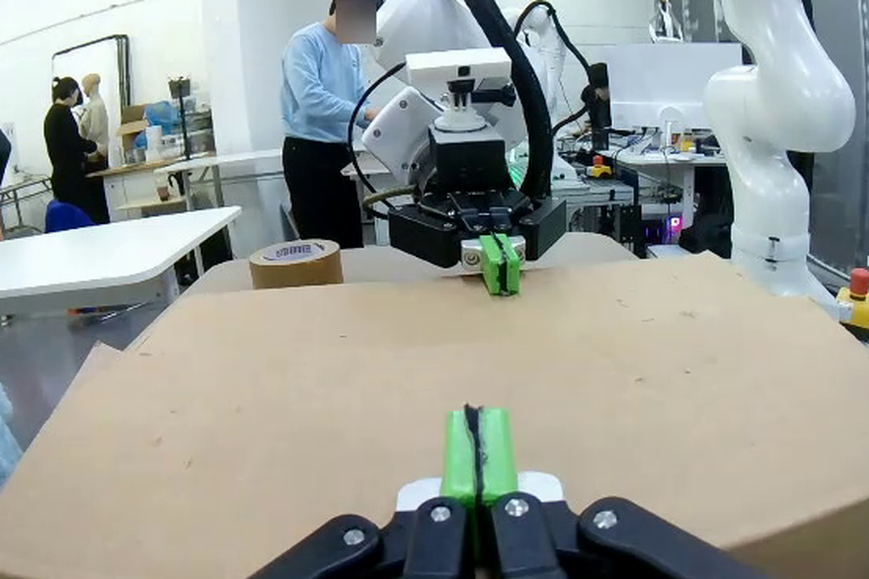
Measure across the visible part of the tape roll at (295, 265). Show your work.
Real size ≈ 10.4 cm
Opposite edges: (249, 267), (340, 260)
Size in pixels = √((340 - 249)² + (267 - 260)²) = 91 px
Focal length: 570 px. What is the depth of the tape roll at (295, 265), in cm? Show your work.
Distance = focal length × real size / size in pixels = 570 × 10.4 / 91 = 65.1 cm
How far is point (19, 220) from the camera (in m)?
4.695
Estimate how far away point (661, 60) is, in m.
2.160
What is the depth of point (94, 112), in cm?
445.6
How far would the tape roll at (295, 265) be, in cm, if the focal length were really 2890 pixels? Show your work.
Distance = focal length × real size / size in pixels = 2890 × 10.4 / 91 = 330.3 cm
